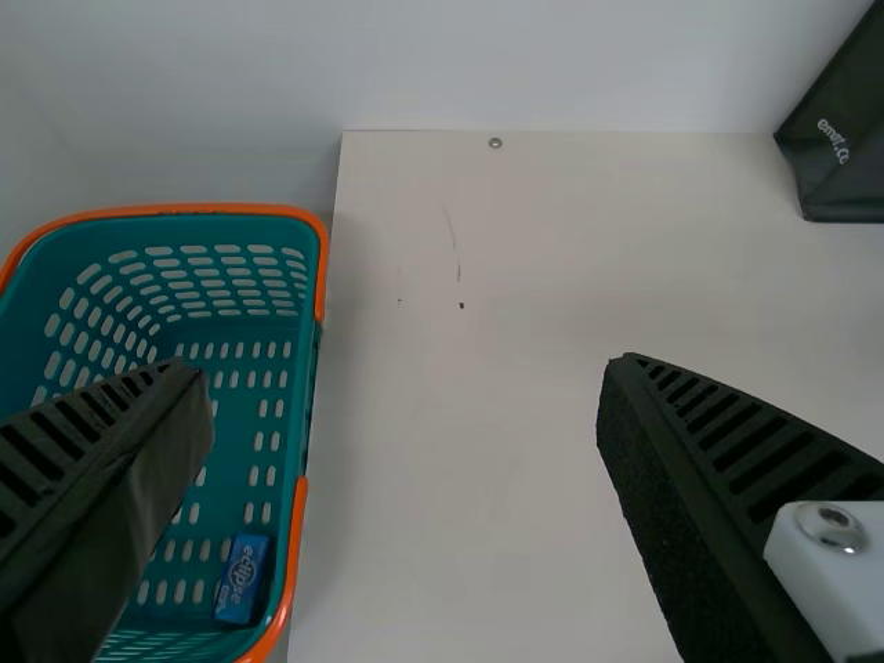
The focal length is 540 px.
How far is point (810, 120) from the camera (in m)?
0.546
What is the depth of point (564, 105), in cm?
57.7
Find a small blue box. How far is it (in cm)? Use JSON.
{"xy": [243, 569], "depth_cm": 50.4}
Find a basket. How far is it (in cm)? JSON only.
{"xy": [112, 290], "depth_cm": 54.4}
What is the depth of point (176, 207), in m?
0.505
